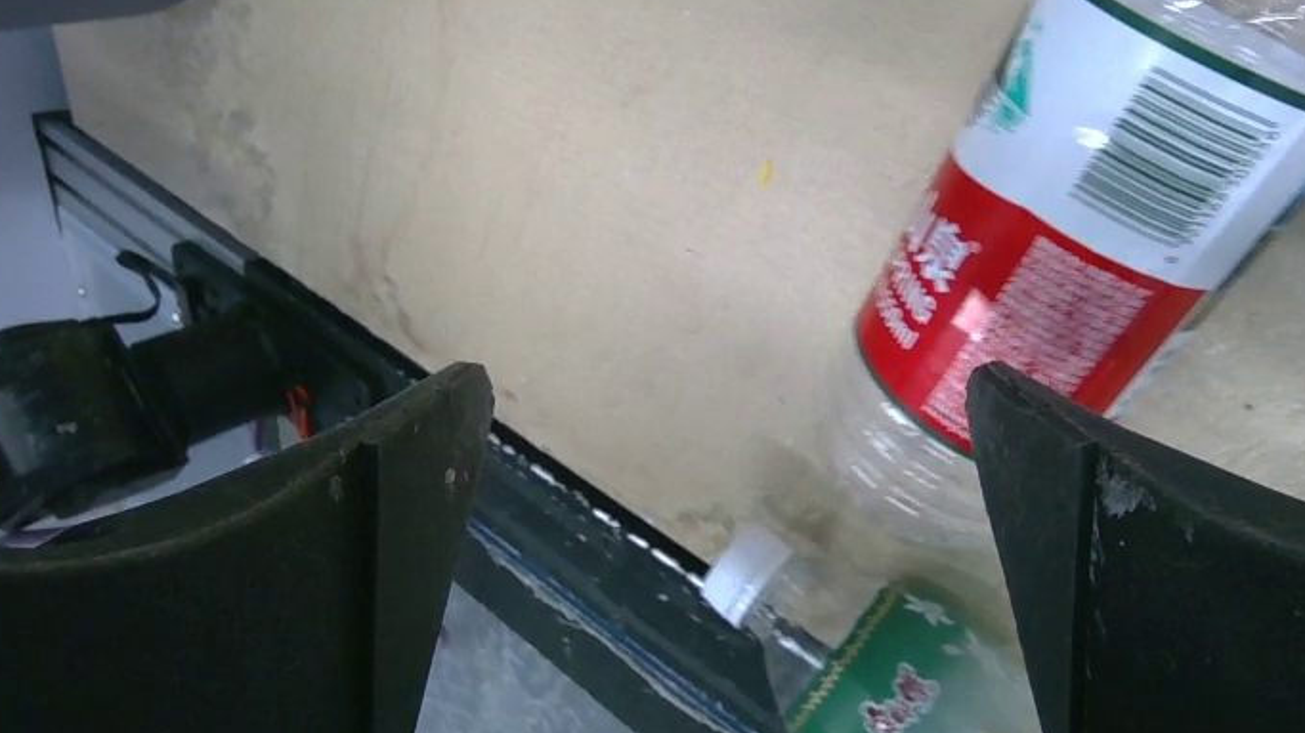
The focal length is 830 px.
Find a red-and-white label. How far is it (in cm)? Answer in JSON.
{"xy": [1128, 167], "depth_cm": 13.8}
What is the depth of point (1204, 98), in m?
0.13
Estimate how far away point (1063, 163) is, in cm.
14.4
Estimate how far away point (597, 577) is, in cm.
37.2
